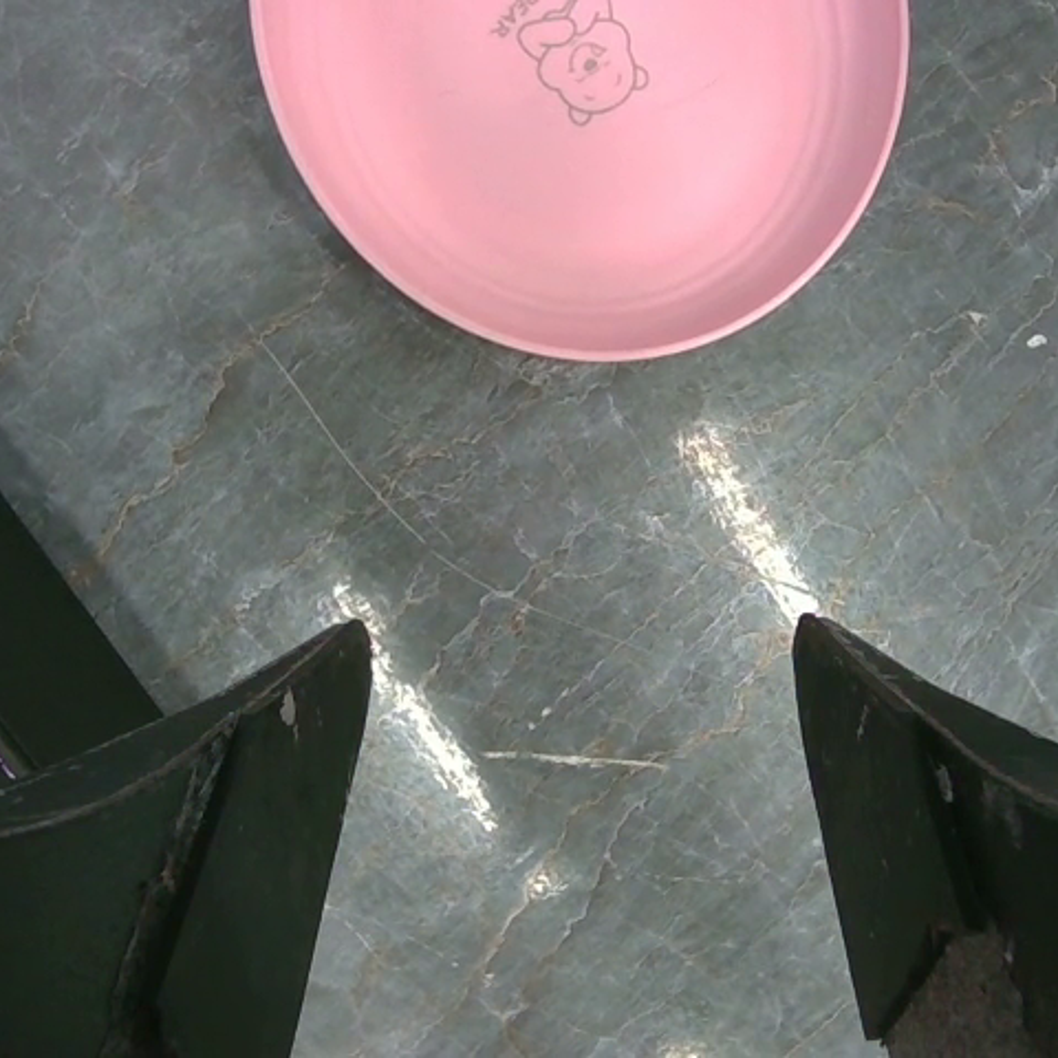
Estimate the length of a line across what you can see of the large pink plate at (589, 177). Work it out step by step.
Actual size ~ 17.5 cm
Opposite edges: (307, 179), (878, 179)
Size in the image = 878 - 307 = 571 px
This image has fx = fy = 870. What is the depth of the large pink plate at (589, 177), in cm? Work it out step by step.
Distance from the camera = focal length * actual size / size in the image = 870 * 17.5 / 571 = 26.7 cm
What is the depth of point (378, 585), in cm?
29.1
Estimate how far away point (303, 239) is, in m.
0.27
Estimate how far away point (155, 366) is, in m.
0.27
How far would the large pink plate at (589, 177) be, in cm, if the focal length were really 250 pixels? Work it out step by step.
Distance from the camera = focal length * actual size / size in the image = 250 * 17.5 / 571 = 7.7 cm
